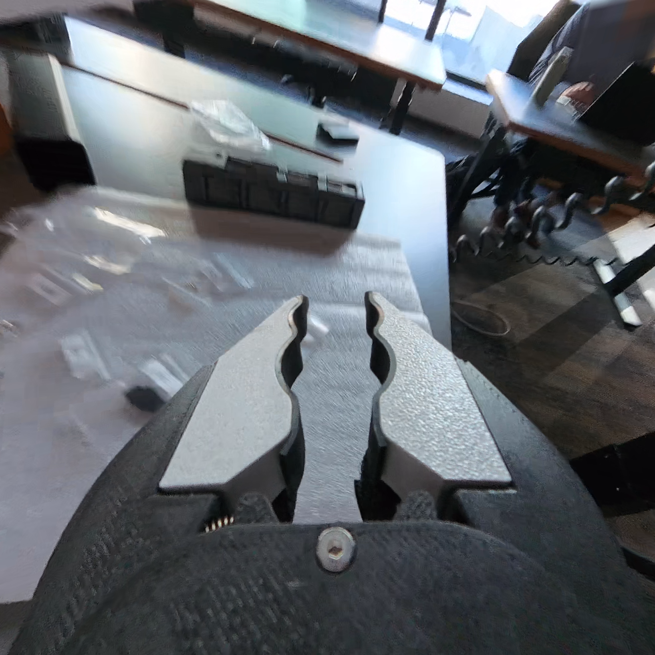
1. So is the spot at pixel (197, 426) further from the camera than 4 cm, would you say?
yes
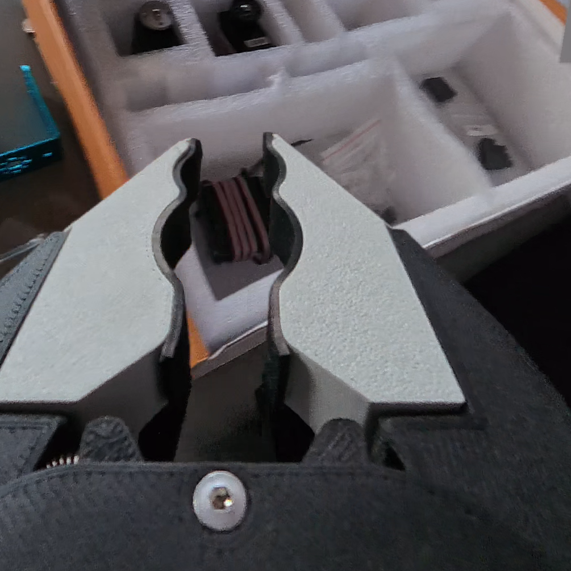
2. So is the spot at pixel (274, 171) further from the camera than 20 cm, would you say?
no
